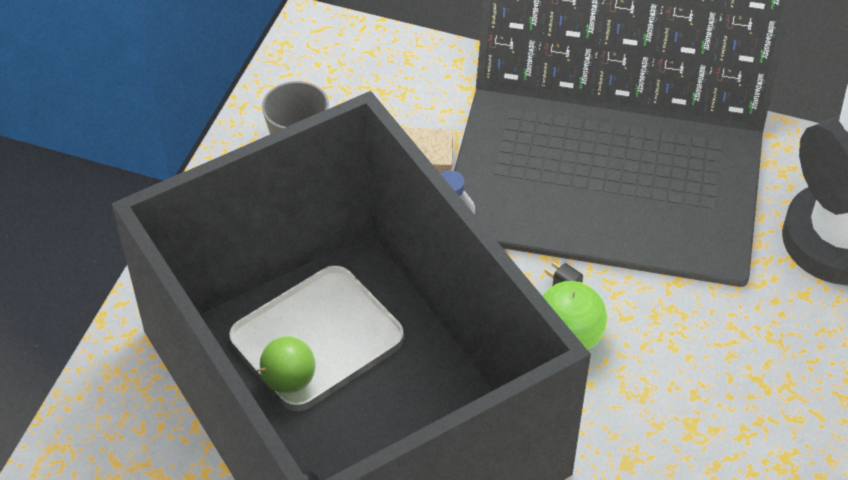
(1) Let me know the depth of the point at [711, 297]. (Unit: feet) Return JSON.
Solution: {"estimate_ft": 5.5}
(2) distance camera the laptop at [624, 130]
(Unit: feet) Return JSON.
Solution: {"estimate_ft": 6.0}
(3) At what distance from the camera does the tray at [328, 329] appear, in feet? Return JSON.
Solution: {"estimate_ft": 5.4}
(4) distance camera the point at [85, 221]
(Unit: feet) Return JSON.
Solution: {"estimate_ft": 8.7}
(5) I'd like the distance from the camera to the point at [581, 325]. (Unit: feet) Return JSON.
Solution: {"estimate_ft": 5.2}
(6) I'm trying to tell which is farther from the camera, the point at [513, 113] or the point at [492, 445]. Return JSON.
Solution: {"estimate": "point at [513, 113]"}
(7) what is distance of the point at [437, 426] to the camera
(Unit: feet) Return JSON.
Solution: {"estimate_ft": 4.3}
